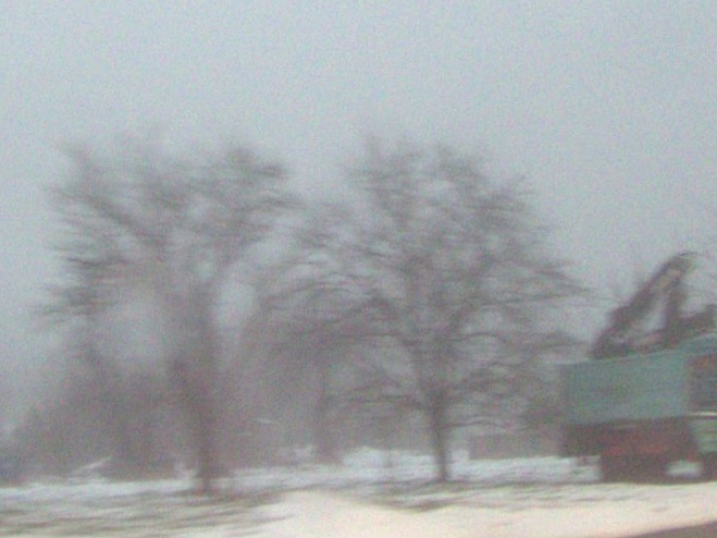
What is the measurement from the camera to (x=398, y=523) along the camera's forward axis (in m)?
9.59

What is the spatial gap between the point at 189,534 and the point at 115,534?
0.64 m

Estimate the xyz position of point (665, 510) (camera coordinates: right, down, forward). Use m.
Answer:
(3.26, 2.53, 12.13)

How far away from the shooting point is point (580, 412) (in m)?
18.9

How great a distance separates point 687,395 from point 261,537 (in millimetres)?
10588

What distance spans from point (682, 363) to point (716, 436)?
3.90 feet

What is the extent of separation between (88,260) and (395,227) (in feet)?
20.8

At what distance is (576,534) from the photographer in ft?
34.3

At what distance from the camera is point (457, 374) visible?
69.4ft

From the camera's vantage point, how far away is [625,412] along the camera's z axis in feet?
60.2

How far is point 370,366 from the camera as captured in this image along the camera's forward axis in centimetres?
2190

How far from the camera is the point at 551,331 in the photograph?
1967cm

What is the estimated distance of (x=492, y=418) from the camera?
2070 centimetres

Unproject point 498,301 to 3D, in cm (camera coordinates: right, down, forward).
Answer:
(225, 54, 1849)

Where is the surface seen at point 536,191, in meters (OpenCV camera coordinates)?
(3.20, -1.34, 21.08)

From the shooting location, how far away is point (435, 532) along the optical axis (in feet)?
31.9
